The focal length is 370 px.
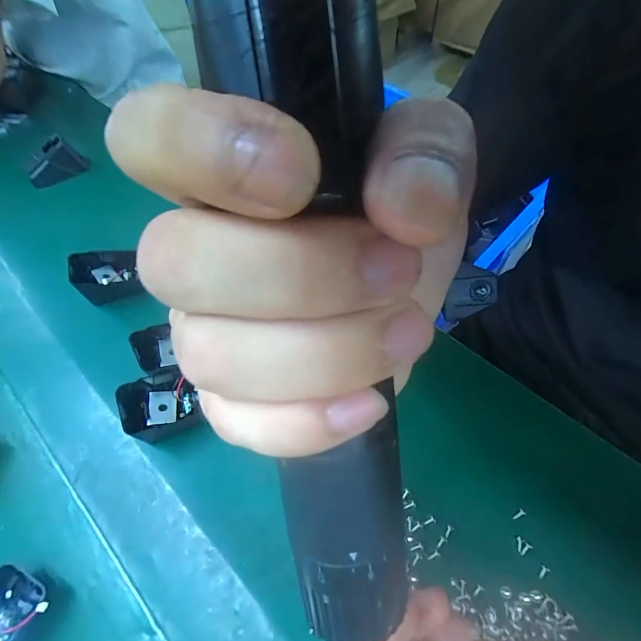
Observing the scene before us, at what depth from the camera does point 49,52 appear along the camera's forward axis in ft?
1.985

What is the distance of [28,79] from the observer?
0.571 metres

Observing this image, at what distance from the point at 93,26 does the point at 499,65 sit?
0.701 metres

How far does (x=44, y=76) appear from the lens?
58.3 centimetres

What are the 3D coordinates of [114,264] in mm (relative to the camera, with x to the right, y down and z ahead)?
(-208, -56, 374)

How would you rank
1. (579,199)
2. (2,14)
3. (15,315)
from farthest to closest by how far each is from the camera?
1. (2,14)
2. (15,315)
3. (579,199)

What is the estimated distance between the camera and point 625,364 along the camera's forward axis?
10.61 inches

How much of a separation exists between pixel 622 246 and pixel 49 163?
1.968ft

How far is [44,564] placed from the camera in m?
0.257

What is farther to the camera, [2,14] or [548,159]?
[2,14]

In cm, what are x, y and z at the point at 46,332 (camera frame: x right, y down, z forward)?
(-28.5, 1.3, 38.6)

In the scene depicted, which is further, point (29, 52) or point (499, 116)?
point (29, 52)

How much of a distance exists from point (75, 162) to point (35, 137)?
5.97 inches

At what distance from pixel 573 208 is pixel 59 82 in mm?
752

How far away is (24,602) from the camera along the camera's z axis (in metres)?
0.240

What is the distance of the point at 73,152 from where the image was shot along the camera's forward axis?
1.561 feet

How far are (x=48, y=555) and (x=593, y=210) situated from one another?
0.448m

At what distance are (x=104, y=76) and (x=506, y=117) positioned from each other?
73.0cm

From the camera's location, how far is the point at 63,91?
597 millimetres

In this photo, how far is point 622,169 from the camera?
0.775 ft

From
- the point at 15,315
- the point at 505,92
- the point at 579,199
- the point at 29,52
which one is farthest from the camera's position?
the point at 29,52

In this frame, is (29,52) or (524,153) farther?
(29,52)

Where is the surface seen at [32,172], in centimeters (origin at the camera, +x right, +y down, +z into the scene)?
(-35.8, -18.4, 46.1)
